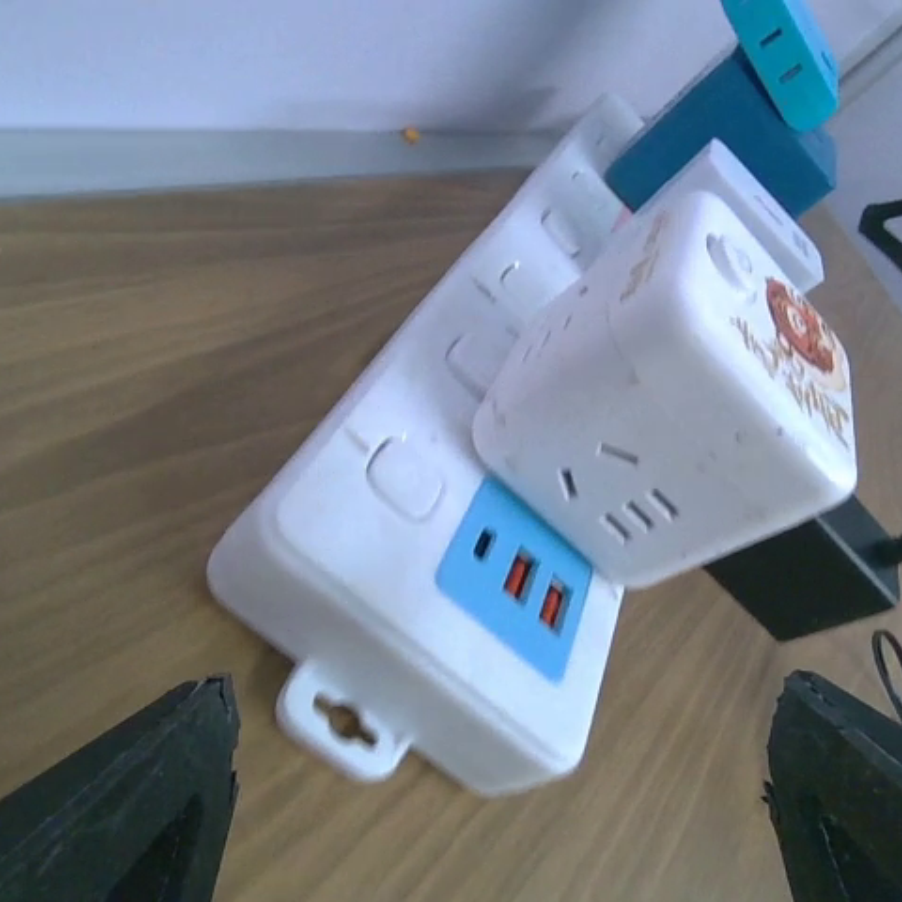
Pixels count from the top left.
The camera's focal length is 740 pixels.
### Reading the image line by line, starting at the top like a page of text, which of the black plug at (x=808, y=564) or the white cube at (x=677, y=395) comes later?
the black plug

### Coming at the black plug at (x=808, y=564) from the side opposite the gripper: is that from the right or left in the image?
right

